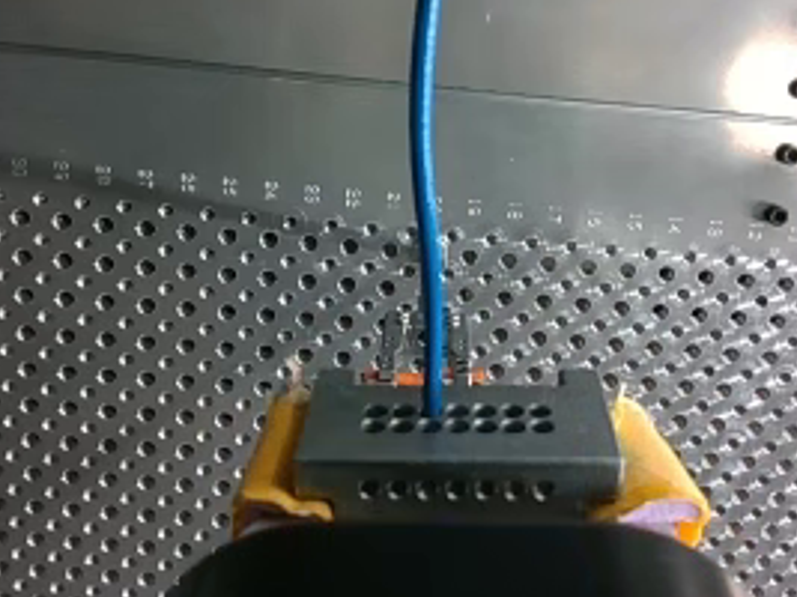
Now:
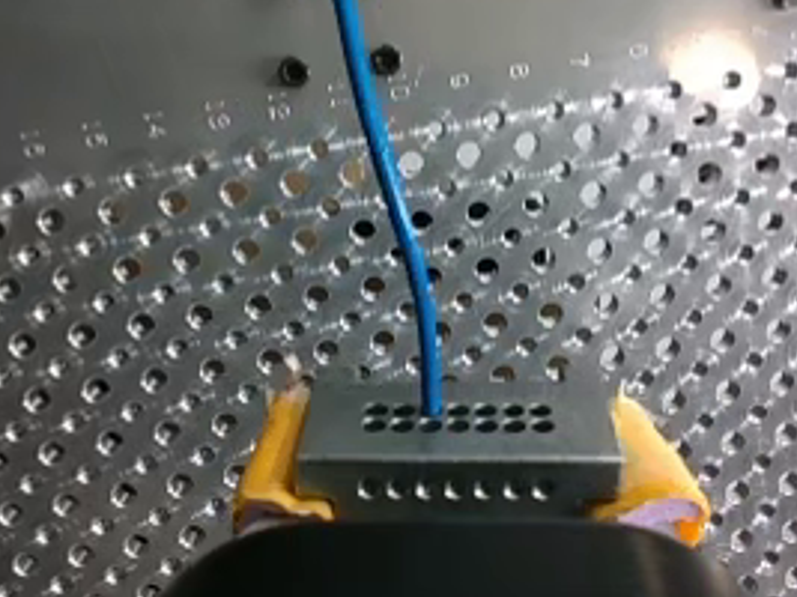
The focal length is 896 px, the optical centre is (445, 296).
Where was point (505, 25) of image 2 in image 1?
out of view
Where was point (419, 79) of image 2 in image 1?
out of view
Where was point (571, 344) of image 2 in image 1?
out of view
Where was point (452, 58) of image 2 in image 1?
out of view
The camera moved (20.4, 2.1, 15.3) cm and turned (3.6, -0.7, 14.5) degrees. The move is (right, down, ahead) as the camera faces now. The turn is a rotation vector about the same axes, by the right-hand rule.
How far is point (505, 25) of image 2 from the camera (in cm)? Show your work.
Same point in image 1: out of view, so can't triangulate
Depth ~ 29.3 cm
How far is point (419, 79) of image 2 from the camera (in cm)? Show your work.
Same point in image 1: out of view, so can't triangulate
Depth ~ 29.5 cm
